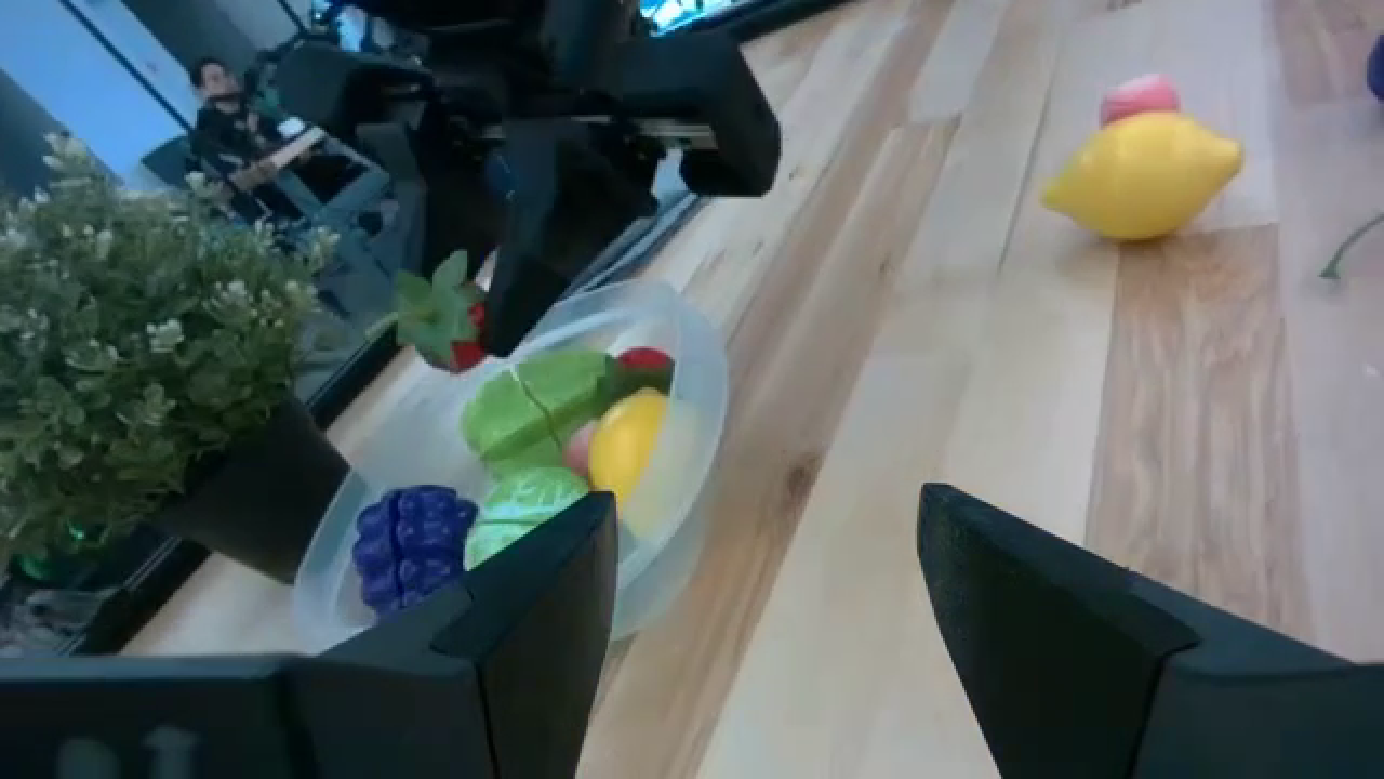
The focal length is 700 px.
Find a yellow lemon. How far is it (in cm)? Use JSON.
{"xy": [1151, 169], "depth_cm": 24.4}
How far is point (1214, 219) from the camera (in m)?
0.257
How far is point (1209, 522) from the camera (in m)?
0.183
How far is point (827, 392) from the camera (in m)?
0.290
